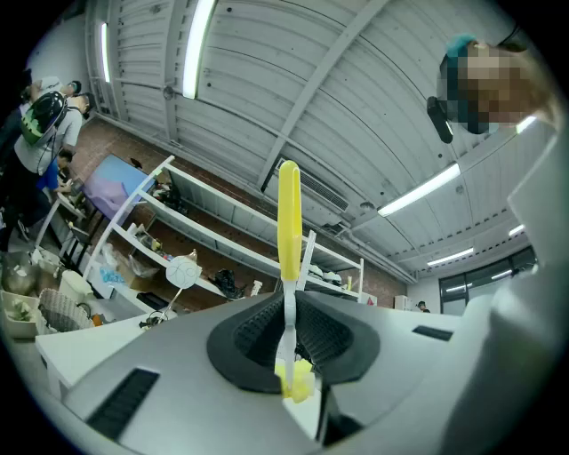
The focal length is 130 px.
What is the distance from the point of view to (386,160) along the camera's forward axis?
1475 millimetres

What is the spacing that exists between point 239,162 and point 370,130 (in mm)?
2123

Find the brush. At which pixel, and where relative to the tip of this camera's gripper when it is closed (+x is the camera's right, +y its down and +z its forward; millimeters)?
[289,213], offset (-6, -63, -10)

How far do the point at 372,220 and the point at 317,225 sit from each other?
3.411 feet

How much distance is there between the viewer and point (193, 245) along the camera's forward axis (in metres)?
1.617

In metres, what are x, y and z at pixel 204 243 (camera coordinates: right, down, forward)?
(-1.110, 0.226, 1.639)

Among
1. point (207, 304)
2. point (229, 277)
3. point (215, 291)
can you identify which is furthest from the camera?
point (207, 304)

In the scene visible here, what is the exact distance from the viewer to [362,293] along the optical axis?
1756 mm

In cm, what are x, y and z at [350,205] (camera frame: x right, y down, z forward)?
(120.4, -38.7, 236.6)

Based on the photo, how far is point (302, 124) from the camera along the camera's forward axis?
4.849ft

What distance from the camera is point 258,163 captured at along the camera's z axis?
85.61 inches

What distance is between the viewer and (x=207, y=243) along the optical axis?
162.5 centimetres

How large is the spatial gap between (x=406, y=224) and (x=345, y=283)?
5.825 feet

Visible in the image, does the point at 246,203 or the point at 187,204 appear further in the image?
the point at 246,203

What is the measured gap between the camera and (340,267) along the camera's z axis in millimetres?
2085

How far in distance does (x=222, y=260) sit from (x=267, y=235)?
2.352 feet

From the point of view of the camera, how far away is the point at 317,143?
1.632m

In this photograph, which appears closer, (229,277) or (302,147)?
(229,277)
